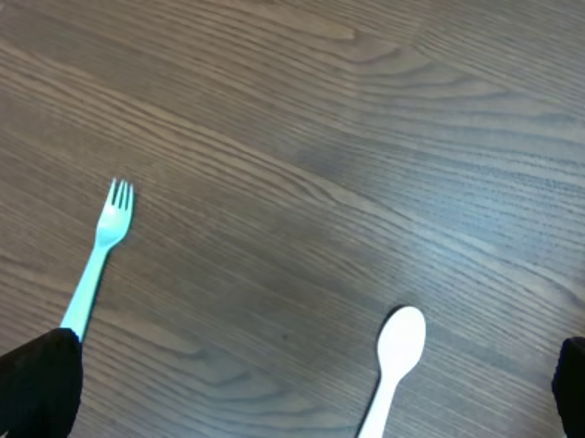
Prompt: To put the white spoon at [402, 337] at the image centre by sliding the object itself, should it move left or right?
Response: Left.

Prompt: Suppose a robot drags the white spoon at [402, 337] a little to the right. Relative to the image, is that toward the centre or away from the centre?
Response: Away from the centre.

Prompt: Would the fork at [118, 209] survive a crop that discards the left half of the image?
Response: No.

